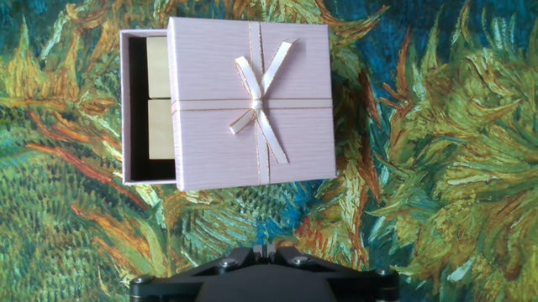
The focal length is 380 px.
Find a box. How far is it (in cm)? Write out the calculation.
Location: (224, 156)
Endpoints: (226, 20), (229, 186)
Size in the image = sqrt((229 - 226)^2 + (186 - 20)^2) = 166 px
Actual size ≈ 14.8 cm
Depth = focal length * actual size / size in the image = 380 * 14.8 / 166 = 33.9 cm
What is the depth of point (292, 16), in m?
0.427
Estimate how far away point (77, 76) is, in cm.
42.5
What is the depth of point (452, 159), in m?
0.424
